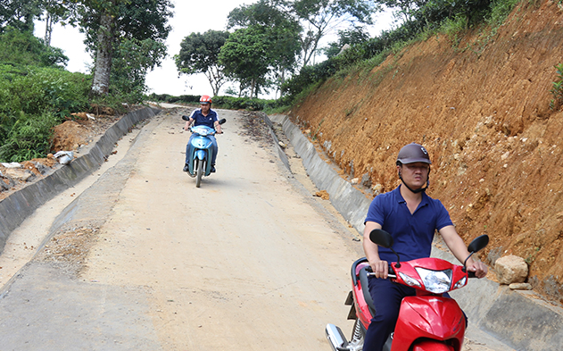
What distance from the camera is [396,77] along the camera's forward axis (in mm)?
16085

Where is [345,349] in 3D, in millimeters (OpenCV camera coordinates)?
(488, 1323, 4428)

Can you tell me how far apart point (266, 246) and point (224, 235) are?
712 millimetres

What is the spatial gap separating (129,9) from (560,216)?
28700 mm

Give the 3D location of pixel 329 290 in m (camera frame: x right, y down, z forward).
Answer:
(0.61, 1.46, 7.45)

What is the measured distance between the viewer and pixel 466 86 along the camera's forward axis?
11818 millimetres

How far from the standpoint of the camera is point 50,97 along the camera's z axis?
60.8ft

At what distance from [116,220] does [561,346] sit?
645 centimetres

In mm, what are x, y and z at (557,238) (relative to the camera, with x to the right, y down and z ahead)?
(3146, 723, 6658)

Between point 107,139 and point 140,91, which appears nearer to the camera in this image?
point 107,139

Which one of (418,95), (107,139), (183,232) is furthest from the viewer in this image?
(107,139)

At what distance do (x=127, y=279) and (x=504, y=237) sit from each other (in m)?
4.80

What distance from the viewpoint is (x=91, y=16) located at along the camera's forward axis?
72.5 ft

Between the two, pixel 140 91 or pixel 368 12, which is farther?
pixel 368 12

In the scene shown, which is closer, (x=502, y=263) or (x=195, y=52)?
(x=502, y=263)

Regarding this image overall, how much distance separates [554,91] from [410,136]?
435 cm

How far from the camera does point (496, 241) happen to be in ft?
25.5

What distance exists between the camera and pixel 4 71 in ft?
82.1

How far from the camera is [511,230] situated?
7.60 m

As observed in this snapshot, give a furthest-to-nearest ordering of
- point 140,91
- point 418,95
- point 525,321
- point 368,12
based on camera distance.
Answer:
point 368,12 > point 140,91 > point 418,95 > point 525,321

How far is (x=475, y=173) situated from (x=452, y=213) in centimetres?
76

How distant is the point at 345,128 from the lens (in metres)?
17.4

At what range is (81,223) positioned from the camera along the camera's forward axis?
878 centimetres
